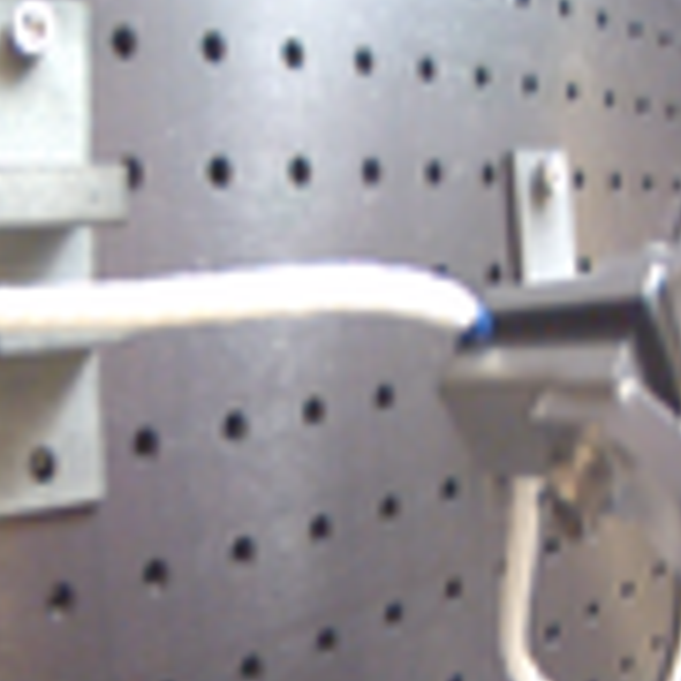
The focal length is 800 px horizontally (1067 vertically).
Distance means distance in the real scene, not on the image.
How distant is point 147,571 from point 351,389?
68mm

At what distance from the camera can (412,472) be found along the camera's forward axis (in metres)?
0.24

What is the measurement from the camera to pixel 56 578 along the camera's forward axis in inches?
6.80

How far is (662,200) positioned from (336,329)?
179 millimetres

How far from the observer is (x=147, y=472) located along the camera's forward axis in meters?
0.19

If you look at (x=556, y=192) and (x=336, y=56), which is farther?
(x=556, y=192)

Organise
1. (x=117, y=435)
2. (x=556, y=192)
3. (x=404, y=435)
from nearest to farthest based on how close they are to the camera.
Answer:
(x=117, y=435)
(x=404, y=435)
(x=556, y=192)

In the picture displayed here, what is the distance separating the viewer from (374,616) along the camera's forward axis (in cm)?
22.8

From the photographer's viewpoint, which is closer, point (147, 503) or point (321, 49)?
point (147, 503)

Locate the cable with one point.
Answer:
(162, 306)

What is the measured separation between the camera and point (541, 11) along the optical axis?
0.905 ft

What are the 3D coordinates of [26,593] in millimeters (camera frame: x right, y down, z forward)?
(-71, 43, 168)

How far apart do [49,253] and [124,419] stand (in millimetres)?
35

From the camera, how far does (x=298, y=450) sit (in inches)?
8.37

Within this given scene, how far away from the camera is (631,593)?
1.015 feet

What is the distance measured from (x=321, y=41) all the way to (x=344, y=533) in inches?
4.10

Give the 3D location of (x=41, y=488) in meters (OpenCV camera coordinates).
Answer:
(-0.067, 0.025, 0.168)

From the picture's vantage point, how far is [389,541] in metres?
0.23
